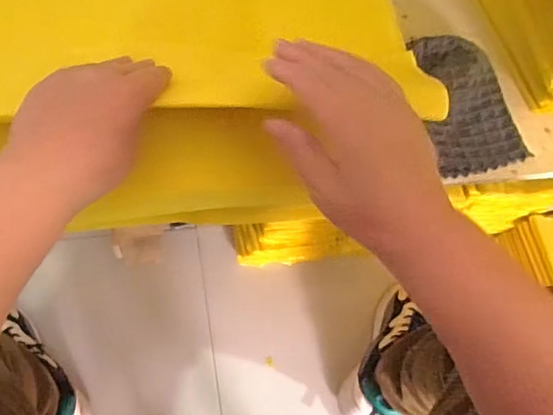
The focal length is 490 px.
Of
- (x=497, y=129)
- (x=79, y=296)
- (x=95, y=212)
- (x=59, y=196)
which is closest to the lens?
(x=59, y=196)

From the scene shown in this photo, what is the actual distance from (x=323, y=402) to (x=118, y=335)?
333mm

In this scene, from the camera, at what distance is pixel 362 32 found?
0.44 m

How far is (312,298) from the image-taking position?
0.84m

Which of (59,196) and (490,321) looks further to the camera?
(490,321)

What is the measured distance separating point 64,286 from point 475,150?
0.62 m

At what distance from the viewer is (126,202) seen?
0.35 m

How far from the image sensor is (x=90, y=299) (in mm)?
778

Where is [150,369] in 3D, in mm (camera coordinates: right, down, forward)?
(-202, 255, 761)

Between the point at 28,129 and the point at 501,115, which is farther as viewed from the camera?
the point at 501,115

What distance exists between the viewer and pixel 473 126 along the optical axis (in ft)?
1.71

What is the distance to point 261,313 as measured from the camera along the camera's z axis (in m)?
0.83

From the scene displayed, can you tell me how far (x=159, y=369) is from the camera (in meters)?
0.76

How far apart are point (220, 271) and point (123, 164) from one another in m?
0.56

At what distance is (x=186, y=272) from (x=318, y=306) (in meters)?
0.22

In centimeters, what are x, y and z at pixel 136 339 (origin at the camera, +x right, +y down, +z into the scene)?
(-22.9, 21.3, 77.4)

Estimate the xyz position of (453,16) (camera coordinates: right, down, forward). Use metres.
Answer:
(0.189, -0.214, 0.593)

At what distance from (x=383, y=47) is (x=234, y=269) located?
0.49 metres

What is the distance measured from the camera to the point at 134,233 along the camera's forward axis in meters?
0.70

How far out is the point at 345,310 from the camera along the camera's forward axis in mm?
837

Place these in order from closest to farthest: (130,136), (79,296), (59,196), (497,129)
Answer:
(59,196) < (130,136) < (497,129) < (79,296)

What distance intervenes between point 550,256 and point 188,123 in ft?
2.43

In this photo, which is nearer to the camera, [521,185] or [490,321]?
[490,321]
